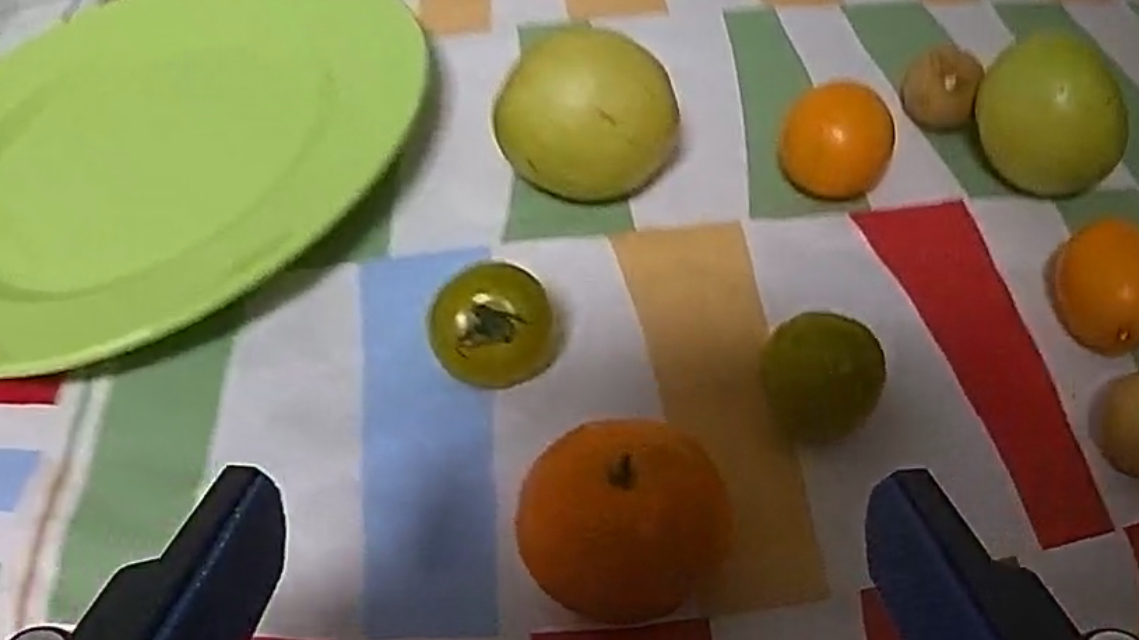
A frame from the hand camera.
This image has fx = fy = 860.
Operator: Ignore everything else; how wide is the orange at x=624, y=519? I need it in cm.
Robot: 4.1 centimetres
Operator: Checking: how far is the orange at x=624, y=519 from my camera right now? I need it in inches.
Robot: 5.7 inches
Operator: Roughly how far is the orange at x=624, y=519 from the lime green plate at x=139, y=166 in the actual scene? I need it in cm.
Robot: 21.5 centimetres
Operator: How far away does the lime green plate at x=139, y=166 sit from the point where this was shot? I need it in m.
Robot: 0.268 metres
